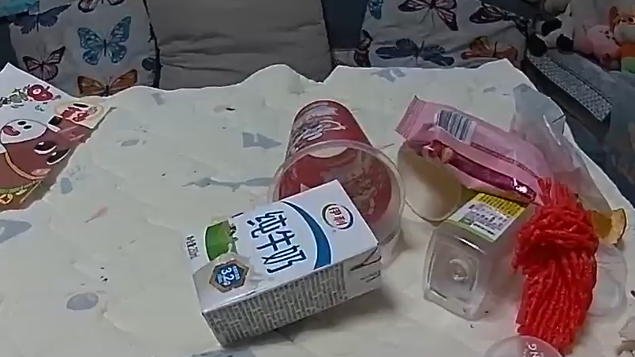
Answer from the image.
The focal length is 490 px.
Suppose a coordinate system puts the red plastic cup at a higher x than the pink wrapper. Toward which image side, right or left, does x increase? -> left
Which should a helper touch first if told to work through the objects from left to right in this photo, the red plastic cup or the pink wrapper? -> the red plastic cup
